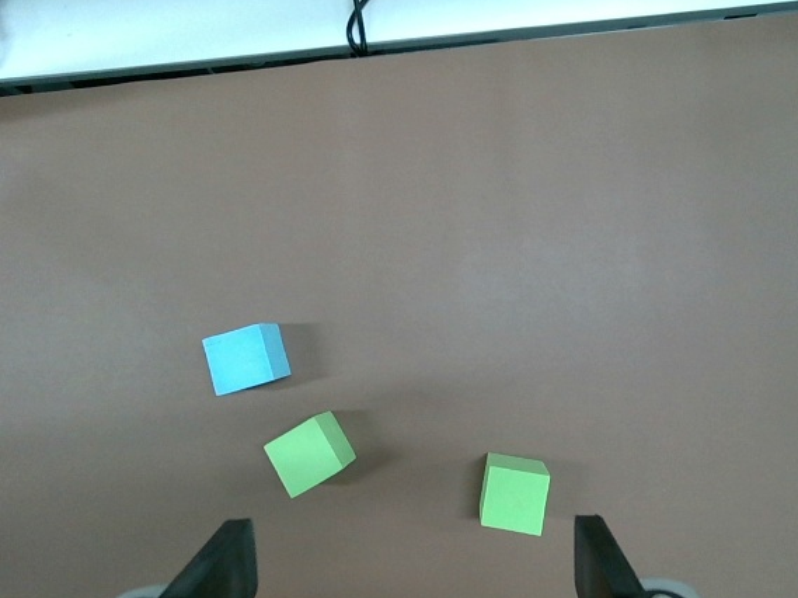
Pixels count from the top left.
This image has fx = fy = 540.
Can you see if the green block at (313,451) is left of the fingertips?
Yes.

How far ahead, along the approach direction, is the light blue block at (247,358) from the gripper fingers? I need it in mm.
371 millimeters.

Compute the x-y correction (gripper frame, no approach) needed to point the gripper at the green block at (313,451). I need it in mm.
121 millimeters to the left, 103 millimeters down.

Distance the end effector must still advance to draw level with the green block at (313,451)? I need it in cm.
35.5 centimeters.

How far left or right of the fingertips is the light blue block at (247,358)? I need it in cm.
18.7 centimeters to the left.

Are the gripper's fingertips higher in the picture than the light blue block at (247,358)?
No.

